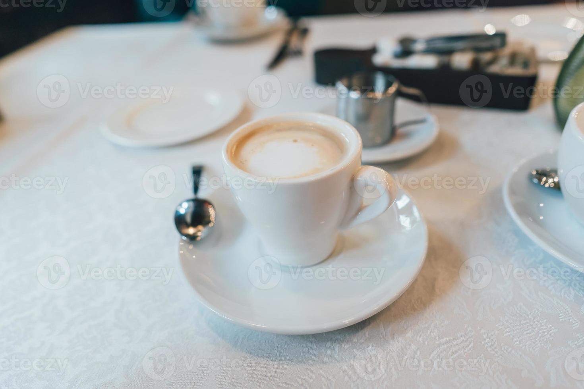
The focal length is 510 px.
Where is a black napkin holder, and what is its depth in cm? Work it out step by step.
Pixel: (428, 79)
Endpoints: (314, 61), (531, 94)
Apparent size = sqrt((531 - 314)**2 + (94 - 61)**2) = 219 px
True size ~ 21.5 cm
Depth = focal length * true size / apparent size = 510 * 21.5 / 219 = 50.1 cm
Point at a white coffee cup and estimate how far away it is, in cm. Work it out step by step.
Pixel: (308, 198)
Endpoints: (238, 203), (395, 186)
Apparent size = sqrt((395 - 238)**2 + (203 - 186)**2) = 158 px
True size ~ 9.4 cm
Depth = focal length * true size / apparent size = 510 * 9.4 / 158 = 30.3 cm
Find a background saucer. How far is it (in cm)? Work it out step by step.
Pixel: (173, 118)
Endpoints: (101, 132), (242, 103)
Apparent size = sqrt((242 - 101)**2 + (132 - 103)**2) = 144 px
True size ~ 14.1 cm
Depth = focal length * true size / apparent size = 510 * 14.1 / 144 = 49.9 cm
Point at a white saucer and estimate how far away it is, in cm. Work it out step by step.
Pixel: (304, 296)
Endpoints: (185, 282), (423, 261)
Apparent size = sqrt((423 - 185)**2 + (282 - 261)**2) = 239 px
True size ~ 14.5 cm
Depth = focal length * true size / apparent size = 510 * 14.5 / 239 = 30.9 cm
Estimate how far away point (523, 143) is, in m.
0.437
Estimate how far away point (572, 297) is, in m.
0.297
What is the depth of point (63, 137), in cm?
49.2
